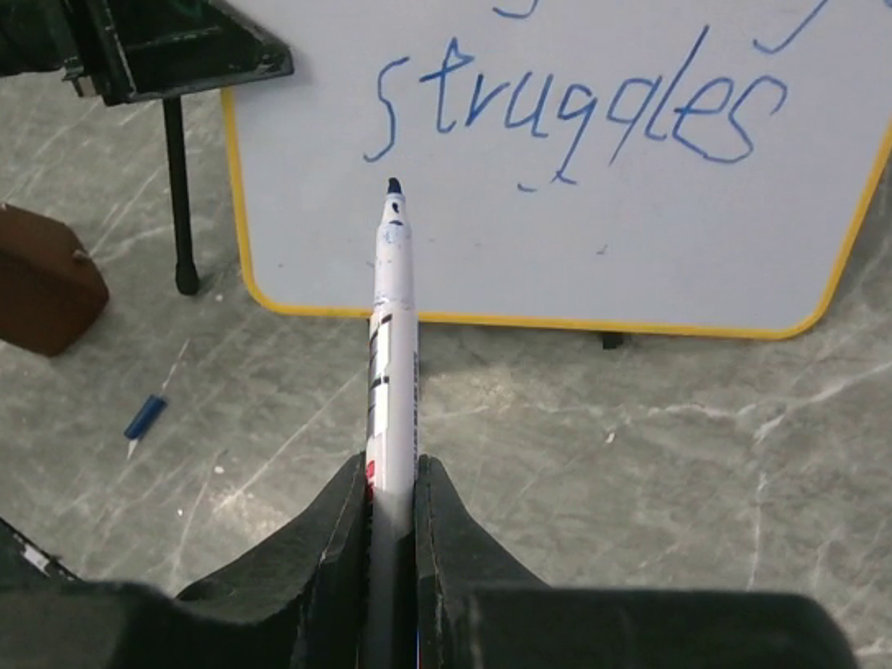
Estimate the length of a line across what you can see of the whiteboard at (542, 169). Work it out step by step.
True size ≈ 34.1 cm
Edge pixels: (230, 169), (881, 169)
Size in pixels = 881 - 230 = 651 px
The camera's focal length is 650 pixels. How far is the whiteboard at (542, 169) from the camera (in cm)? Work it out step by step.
Depth = focal length · true size / size in pixels = 650 · 34.1 / 651 = 34.0 cm
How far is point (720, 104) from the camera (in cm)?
31.7
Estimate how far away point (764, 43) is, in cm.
30.0
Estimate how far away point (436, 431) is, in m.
0.45
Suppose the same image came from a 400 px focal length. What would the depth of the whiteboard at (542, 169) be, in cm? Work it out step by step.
Depth = focal length · true size / size in pixels = 400 · 34.1 / 651 = 21.0 cm
